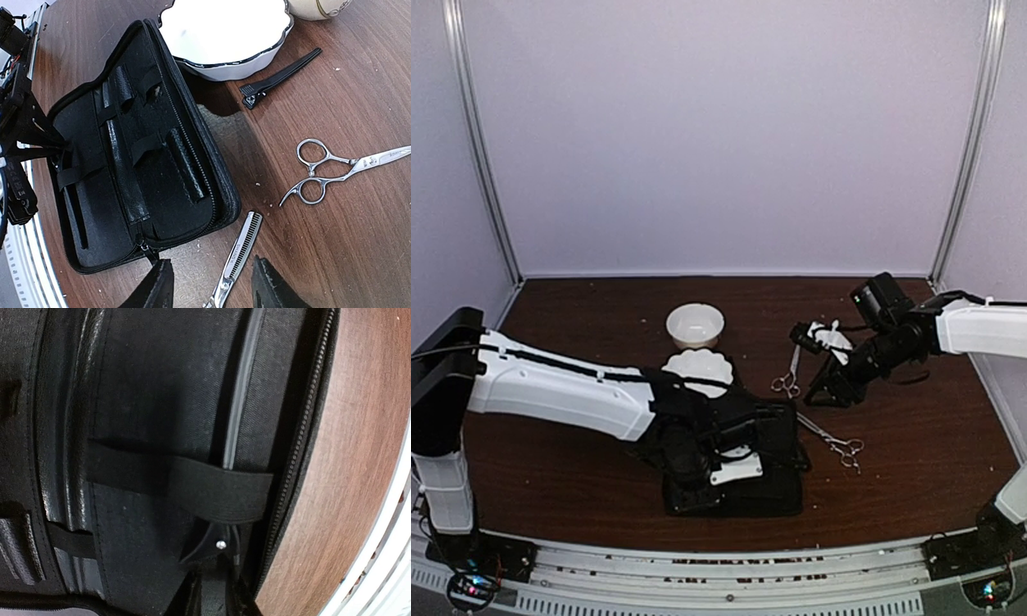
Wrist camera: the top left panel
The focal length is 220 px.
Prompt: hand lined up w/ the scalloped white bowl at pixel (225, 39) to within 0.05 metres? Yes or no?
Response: No

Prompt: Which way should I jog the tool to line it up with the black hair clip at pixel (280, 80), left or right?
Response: Right

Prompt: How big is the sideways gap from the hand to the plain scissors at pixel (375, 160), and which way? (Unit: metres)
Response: Right 0.153 metres

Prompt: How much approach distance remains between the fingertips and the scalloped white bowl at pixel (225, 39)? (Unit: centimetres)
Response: ~18.5 centimetres

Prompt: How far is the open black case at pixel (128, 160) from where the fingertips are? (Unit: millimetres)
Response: ~143 millimetres

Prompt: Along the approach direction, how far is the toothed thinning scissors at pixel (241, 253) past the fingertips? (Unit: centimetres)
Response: ~5.9 centimetres

